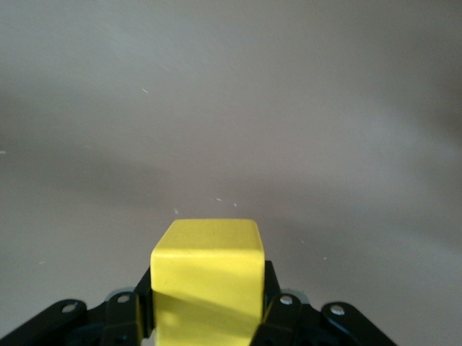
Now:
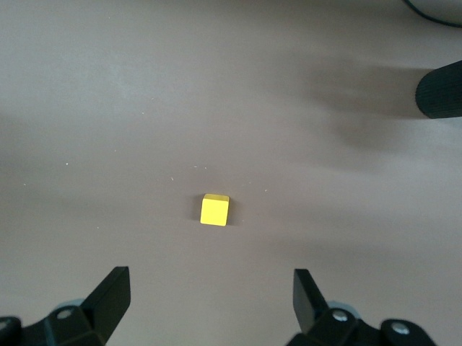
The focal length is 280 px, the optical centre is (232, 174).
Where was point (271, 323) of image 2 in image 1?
out of view
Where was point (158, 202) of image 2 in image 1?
[146, 243]
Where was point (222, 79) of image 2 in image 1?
[299, 61]
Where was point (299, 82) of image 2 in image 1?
[431, 94]
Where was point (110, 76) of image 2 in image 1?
[98, 11]
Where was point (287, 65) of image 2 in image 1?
[419, 60]
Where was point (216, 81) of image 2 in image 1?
[288, 61]
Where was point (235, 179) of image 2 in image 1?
[280, 233]
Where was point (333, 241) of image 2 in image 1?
out of view
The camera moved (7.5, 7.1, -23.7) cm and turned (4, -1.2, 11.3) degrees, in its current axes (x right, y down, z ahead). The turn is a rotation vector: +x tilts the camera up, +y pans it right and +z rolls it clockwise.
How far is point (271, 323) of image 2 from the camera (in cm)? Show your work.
Match in image 1: out of view, so can't triangulate
Depth ≈ 62.0 cm
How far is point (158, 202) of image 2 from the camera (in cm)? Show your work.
Match in image 1: (146, 243)
Lens distortion: small
With the camera's turn undone = (146, 243) rotated by (-4, 1.2, -11.3) degrees = (168, 279)
Disparity in y = 279 - 202 = 77 px
Pixels from centre = 279 - 174 = 105 px
Depth = (focal length × move down - pixels from centre × move ahead) / disparity = (280 × 7.1 - 105 × (-23.7)) / 77 = (1988 - (-2488.5)) / 77 = 4476.5 / 77 = 58.1 cm
